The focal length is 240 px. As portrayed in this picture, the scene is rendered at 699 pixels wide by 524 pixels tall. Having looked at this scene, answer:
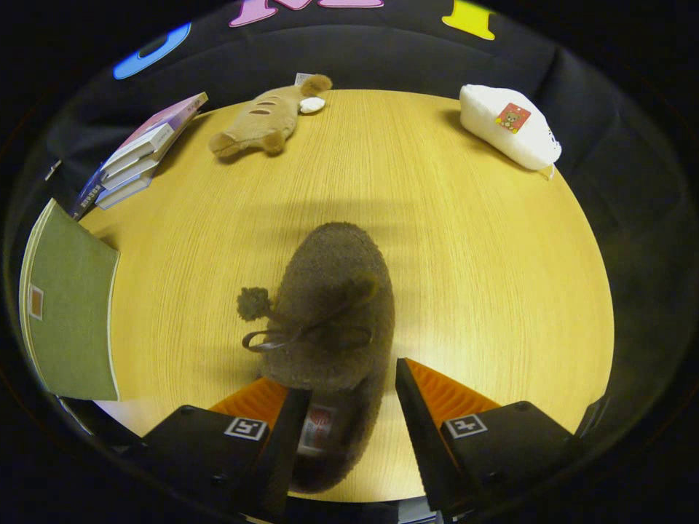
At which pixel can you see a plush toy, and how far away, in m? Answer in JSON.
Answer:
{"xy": [263, 119], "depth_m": 0.262}

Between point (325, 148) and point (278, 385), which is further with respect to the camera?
point (325, 148)

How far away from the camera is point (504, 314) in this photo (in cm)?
19.5

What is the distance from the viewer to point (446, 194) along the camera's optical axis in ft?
0.844

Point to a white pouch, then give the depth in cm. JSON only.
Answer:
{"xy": [511, 135], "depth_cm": 23.0}

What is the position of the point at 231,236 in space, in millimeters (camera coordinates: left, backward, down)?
(133, -247, -34)

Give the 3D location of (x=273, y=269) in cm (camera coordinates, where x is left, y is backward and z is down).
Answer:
(7.5, -22.7, 0.8)

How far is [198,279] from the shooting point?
0.227 meters

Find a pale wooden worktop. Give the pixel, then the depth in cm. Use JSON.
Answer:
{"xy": [467, 277], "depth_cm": 21.3}

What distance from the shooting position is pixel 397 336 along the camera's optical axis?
0.195 m

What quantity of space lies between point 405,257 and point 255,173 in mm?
235

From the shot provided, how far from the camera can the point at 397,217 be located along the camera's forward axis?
246 mm

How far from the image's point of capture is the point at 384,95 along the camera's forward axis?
15.34 inches

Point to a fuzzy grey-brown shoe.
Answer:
[331,305]

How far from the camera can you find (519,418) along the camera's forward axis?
5.3cm

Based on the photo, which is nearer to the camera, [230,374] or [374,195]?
[230,374]

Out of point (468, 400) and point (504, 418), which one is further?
point (468, 400)

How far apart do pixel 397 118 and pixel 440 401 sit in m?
0.438

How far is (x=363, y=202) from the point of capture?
0.256 meters

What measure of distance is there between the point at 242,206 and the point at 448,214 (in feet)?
0.791

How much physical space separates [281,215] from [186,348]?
20.0 centimetres
